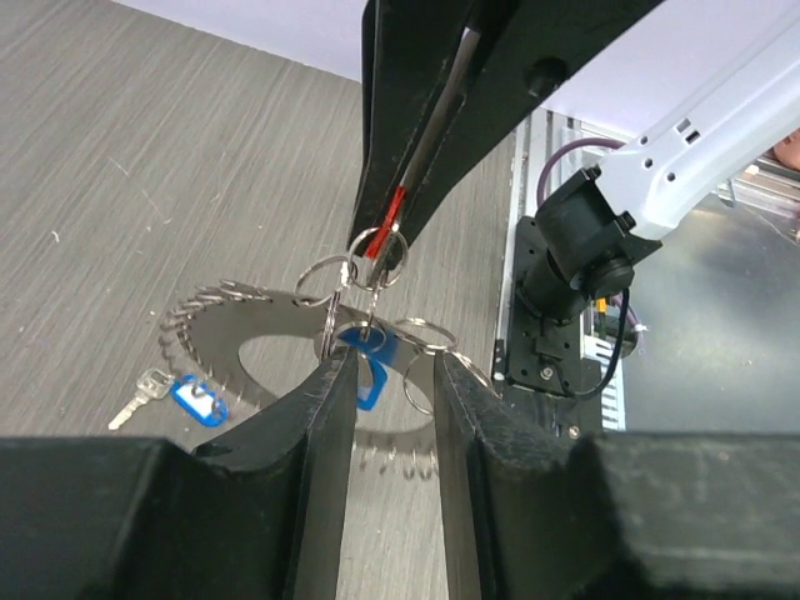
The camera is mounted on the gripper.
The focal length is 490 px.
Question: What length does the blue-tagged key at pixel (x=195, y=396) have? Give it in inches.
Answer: It's about 1.8 inches long.

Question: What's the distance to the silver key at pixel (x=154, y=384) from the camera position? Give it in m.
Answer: Somewhere near 0.370 metres.

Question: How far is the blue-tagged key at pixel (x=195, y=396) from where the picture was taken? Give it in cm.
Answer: 37.0 centimetres or so.

